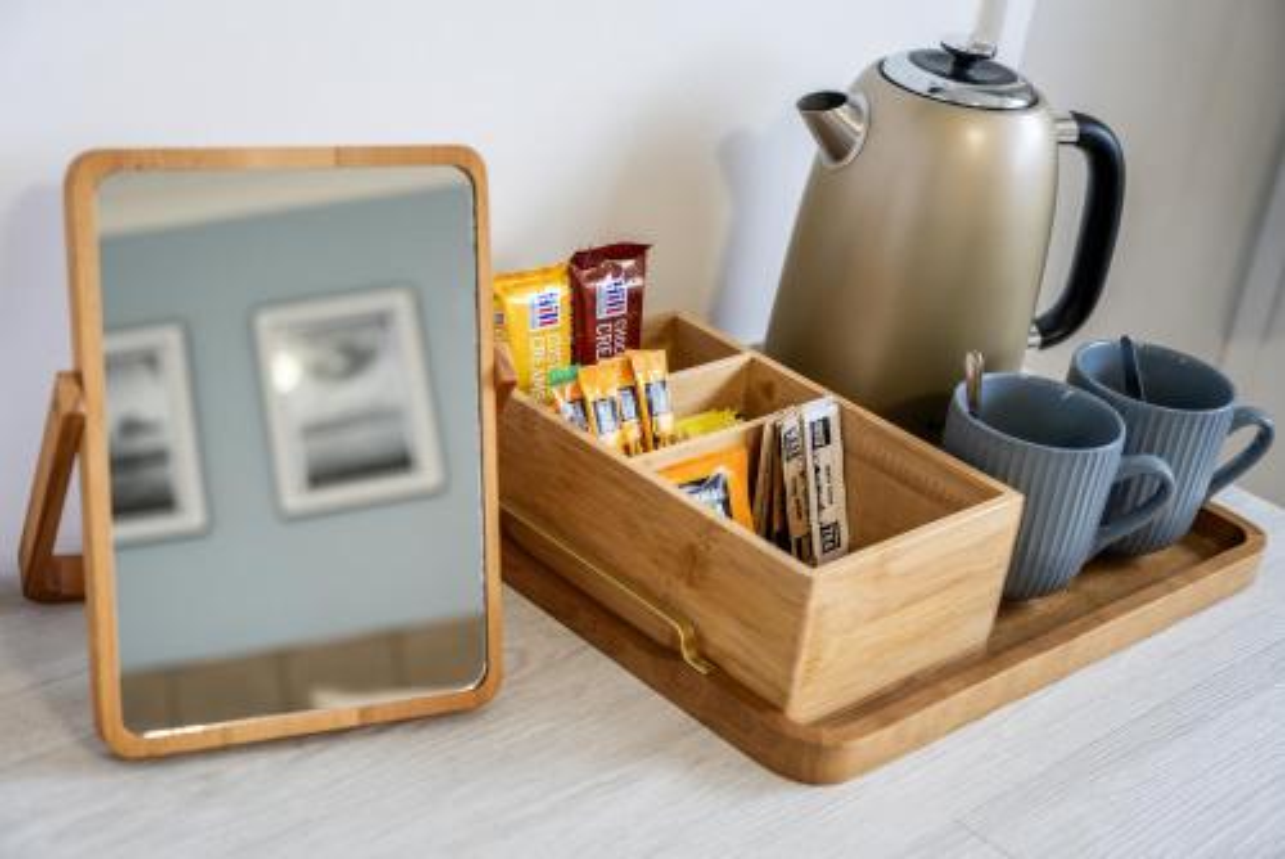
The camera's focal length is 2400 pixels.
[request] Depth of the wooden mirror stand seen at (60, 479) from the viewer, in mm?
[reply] I'd say 997 mm.
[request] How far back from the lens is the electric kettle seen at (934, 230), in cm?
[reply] Its depth is about 118 cm.
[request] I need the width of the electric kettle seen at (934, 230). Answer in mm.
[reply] It measures about 178 mm.
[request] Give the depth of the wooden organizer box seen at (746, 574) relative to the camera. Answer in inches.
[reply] About 41 in from the camera.
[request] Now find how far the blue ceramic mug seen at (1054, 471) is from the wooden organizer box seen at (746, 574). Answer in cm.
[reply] About 17 cm, straight-line.
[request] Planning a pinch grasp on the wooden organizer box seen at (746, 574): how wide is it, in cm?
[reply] About 14 cm.
